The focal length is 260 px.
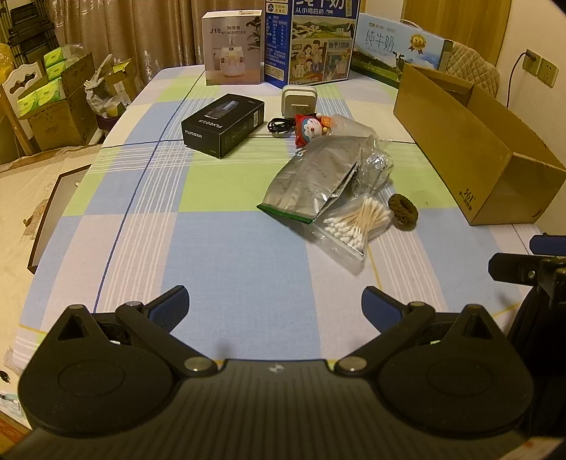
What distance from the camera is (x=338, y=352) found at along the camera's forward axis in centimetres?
20.8

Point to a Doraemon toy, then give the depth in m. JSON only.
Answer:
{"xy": [311, 129], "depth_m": 0.387}

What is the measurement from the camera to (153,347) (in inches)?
2.54

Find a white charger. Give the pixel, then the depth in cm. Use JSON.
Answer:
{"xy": [299, 101], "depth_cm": 43.2}

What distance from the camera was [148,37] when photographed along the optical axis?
117.9 cm

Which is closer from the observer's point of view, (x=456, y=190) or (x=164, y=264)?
(x=164, y=264)

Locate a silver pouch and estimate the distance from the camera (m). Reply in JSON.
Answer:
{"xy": [315, 180], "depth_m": 0.290}

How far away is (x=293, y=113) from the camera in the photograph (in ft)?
1.477

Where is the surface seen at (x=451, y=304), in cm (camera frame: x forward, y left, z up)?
(23.4, -19.1, -8.7)

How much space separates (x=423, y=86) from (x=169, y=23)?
1530mm

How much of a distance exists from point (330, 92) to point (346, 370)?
24.94 inches

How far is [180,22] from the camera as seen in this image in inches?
44.72

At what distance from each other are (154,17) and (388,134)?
5.121ft

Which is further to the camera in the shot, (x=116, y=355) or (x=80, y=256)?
(x=80, y=256)

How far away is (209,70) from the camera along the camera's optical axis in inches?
21.45

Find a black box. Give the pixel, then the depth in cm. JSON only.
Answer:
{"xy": [223, 124], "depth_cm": 36.7}

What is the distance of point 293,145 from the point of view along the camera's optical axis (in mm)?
413

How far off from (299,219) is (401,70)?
0.632 metres

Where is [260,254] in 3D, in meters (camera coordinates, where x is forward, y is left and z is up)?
(0.274, 0.016, -0.031)

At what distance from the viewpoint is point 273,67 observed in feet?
1.803

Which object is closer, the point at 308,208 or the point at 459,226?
the point at 308,208

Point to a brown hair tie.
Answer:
(403,212)
